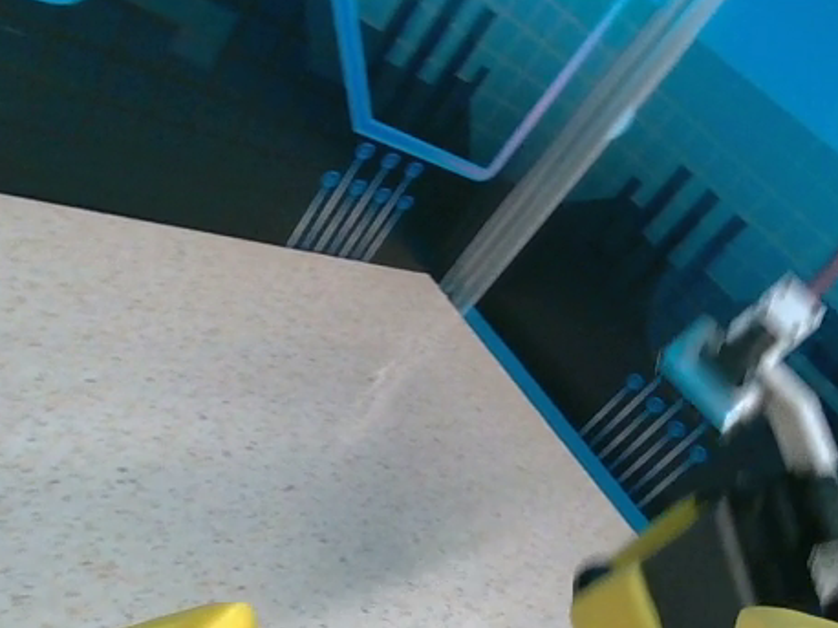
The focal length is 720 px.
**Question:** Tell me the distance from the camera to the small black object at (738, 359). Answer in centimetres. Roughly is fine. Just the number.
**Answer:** 26

